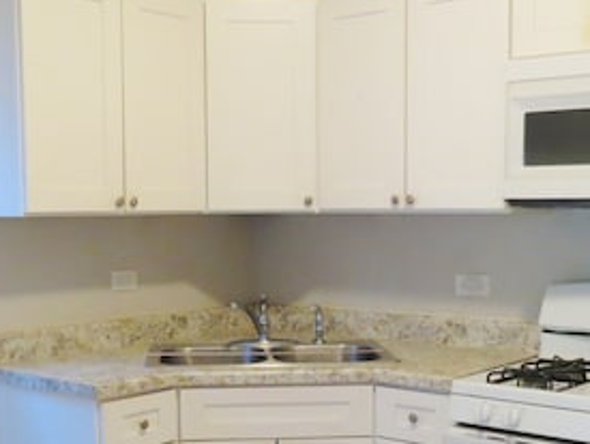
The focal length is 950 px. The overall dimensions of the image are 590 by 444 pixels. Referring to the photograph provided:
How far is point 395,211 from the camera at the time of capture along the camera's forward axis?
341 cm

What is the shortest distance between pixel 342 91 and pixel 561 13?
851 millimetres

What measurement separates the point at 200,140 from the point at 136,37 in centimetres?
44

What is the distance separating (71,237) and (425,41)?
1.45m

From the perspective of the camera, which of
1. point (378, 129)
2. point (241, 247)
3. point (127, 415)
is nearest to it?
point (127, 415)

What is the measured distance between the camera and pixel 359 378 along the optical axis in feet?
10.1

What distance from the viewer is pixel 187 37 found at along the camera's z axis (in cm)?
357

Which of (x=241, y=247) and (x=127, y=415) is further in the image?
(x=241, y=247)

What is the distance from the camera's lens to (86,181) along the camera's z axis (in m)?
3.23

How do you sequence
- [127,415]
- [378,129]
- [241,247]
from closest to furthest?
[127,415], [378,129], [241,247]

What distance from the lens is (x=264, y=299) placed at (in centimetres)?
382

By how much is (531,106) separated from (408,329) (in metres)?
1.11

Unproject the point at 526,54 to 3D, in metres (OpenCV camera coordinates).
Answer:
(0.73, -0.52, 3.06)

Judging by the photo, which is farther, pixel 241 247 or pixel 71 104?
pixel 241 247

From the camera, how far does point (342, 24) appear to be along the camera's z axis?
11.6ft

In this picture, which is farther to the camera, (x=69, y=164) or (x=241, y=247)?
(x=241, y=247)

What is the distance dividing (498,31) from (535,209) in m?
0.61

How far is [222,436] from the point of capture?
3.06 metres

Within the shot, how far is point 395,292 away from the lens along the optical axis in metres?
3.79

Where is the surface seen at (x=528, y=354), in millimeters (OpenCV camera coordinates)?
(831, 475, 3364)

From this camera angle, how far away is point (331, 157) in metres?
3.57

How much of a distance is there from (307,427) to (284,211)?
903 mm

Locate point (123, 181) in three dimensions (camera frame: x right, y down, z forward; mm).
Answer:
(-599, -138, 3344)
